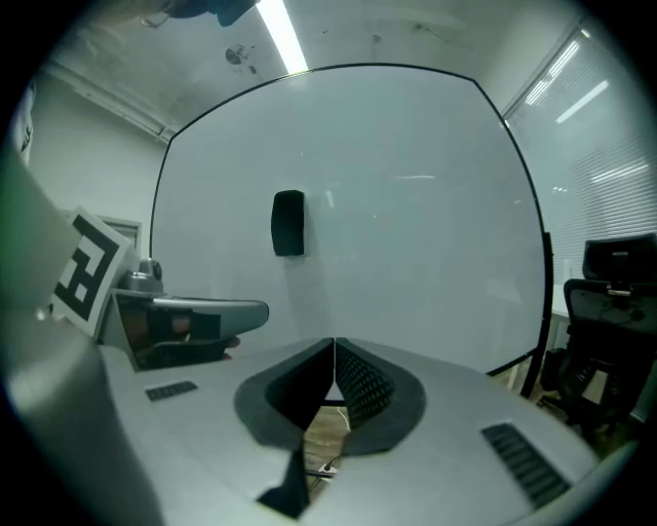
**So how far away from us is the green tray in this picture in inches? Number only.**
Green tray not visible.

**In this image, is the point at (272, 252) over 6 inches away from the camera?**
Yes.

**Give a pixel on an eraser, and its distance along the optical axis in inches.**
(286, 221), 9.5 inches

